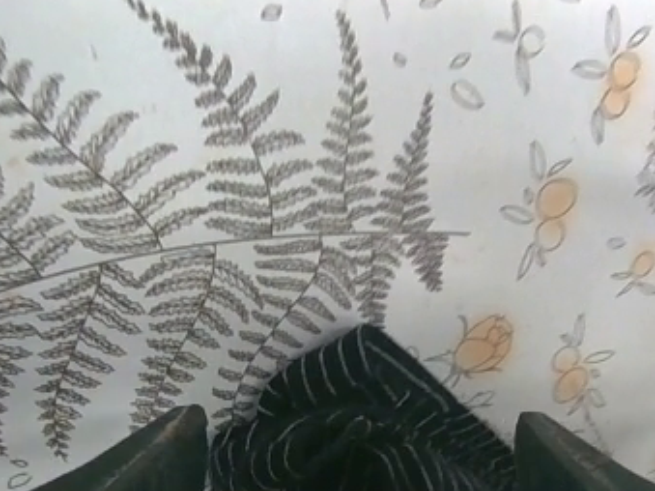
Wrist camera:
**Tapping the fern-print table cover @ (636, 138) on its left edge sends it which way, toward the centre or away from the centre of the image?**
Away from the centre.

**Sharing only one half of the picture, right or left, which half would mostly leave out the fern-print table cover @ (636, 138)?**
Left.

